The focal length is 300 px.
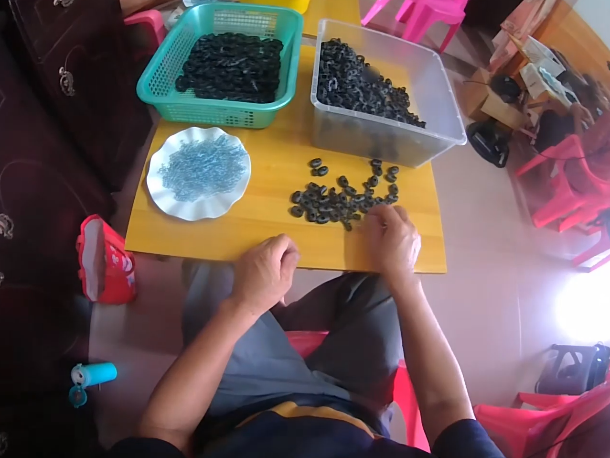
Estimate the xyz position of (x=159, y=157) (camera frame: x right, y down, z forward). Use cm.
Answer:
(-26.6, -12.8, 48.1)

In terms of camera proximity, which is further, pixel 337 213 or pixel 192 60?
pixel 192 60

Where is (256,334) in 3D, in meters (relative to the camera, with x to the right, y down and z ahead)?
(-0.088, 0.193, 0.512)

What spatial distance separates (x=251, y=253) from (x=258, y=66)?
0.445 meters

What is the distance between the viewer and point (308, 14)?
73.0 cm

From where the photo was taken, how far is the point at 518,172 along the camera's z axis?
1.348m

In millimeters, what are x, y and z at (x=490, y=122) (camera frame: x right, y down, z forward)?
(1047, -596, 1349)

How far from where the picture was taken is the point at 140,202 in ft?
1.523

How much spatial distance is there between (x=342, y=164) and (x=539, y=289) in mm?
1290

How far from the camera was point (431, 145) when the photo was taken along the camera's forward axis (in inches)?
21.62

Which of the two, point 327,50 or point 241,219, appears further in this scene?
point 327,50

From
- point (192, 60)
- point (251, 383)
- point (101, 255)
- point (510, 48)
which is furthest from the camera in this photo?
point (510, 48)

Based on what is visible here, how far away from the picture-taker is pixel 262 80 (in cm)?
58.9

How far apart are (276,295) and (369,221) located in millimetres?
210

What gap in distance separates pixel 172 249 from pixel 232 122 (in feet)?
0.846

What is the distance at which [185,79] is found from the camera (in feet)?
1.827

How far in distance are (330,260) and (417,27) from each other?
4.813 ft

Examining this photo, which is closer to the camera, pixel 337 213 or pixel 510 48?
pixel 337 213

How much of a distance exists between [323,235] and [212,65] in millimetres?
460

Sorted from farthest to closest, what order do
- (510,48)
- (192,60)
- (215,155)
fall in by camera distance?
1. (510,48)
2. (192,60)
3. (215,155)

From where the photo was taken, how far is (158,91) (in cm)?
49.9

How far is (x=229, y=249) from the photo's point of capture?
46.9 cm

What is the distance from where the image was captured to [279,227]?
0.485 meters
